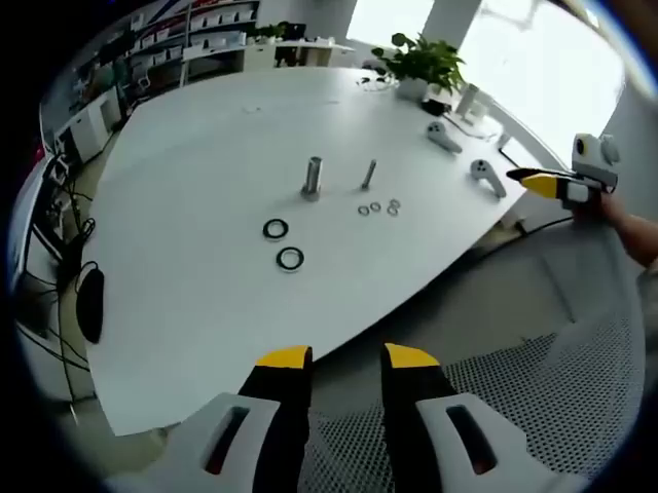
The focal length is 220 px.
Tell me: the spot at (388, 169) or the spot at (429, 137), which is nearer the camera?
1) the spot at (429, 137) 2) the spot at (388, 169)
2
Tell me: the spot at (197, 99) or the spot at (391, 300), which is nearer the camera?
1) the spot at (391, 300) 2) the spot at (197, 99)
1
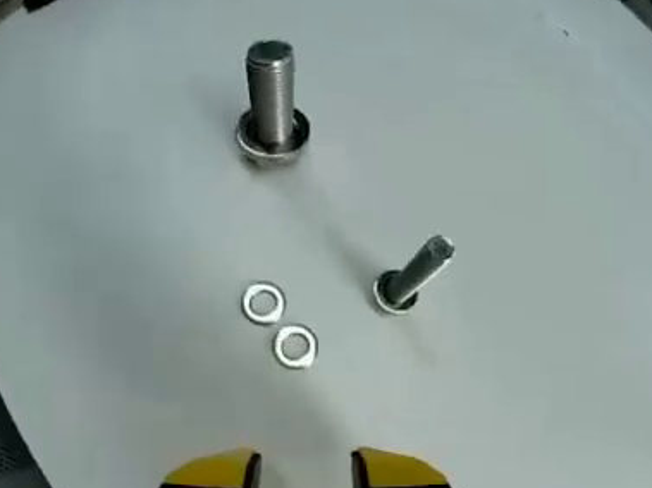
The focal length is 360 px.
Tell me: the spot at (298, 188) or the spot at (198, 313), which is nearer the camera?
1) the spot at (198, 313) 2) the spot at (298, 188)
1
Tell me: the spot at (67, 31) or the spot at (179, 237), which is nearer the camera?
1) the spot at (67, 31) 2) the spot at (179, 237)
2
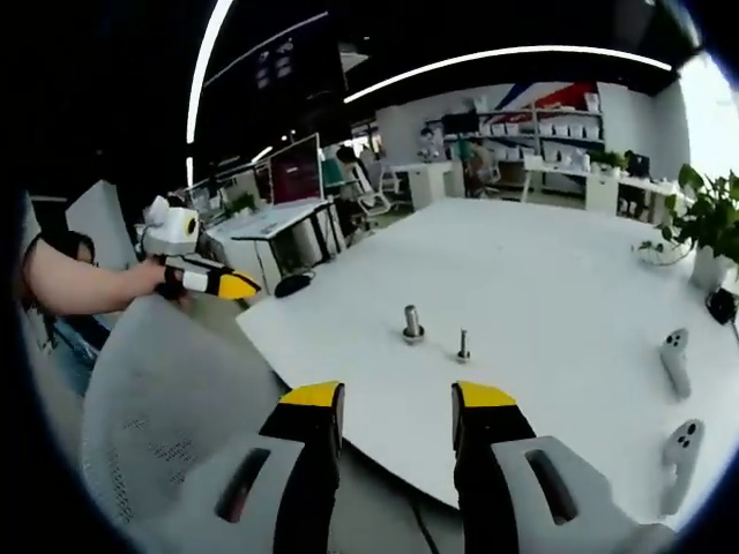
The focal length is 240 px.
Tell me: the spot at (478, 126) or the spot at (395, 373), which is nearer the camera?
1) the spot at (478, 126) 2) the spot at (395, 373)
2
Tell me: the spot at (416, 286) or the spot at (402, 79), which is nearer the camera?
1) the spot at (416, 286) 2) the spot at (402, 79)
1
